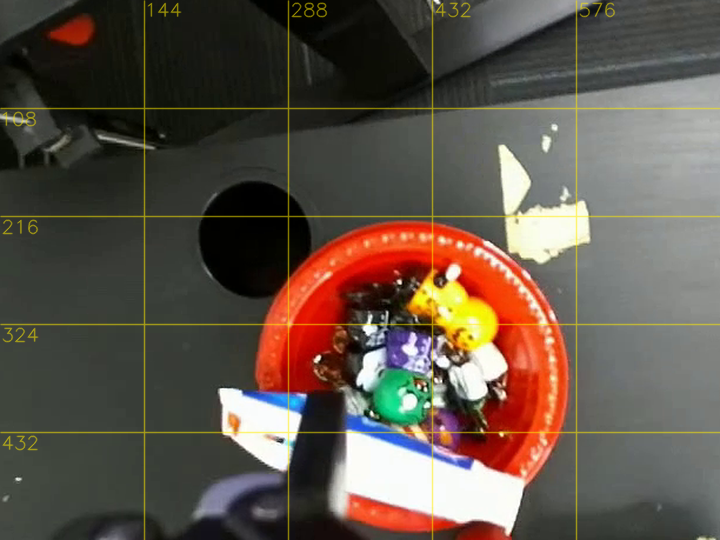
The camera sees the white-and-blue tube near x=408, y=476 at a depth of 18 inches.
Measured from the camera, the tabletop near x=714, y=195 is 20 inches away.
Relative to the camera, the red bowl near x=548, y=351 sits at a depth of 19 inches.
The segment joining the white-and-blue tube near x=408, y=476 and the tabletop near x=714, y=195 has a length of 10 inches.
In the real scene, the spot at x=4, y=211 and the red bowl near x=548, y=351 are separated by 14 inches, point to point.
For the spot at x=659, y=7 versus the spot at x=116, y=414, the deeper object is the spot at x=659, y=7.
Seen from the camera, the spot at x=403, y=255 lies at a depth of 19 inches.
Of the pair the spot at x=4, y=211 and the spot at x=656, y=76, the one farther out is the spot at x=656, y=76.
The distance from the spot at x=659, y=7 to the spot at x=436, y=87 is 13 inches.
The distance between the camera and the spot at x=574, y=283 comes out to 20 inches.
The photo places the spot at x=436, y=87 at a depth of 49 inches.
